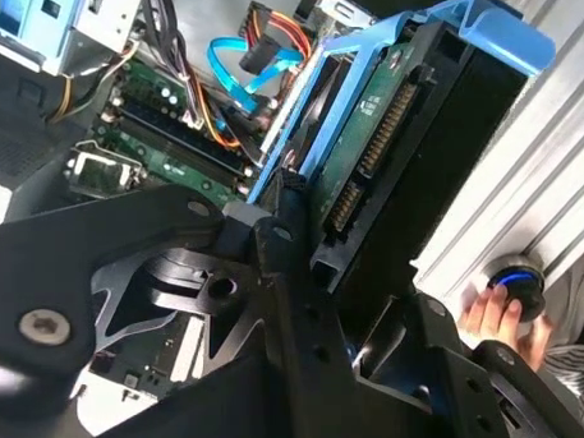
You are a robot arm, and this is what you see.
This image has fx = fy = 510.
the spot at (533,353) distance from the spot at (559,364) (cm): 37.8
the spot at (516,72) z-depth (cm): 11.0
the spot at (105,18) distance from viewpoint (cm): 33.3
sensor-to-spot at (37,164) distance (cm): 44.2
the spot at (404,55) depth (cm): 12.7
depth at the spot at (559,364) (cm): 89.4
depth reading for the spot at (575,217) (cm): 55.8
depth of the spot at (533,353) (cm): 58.9
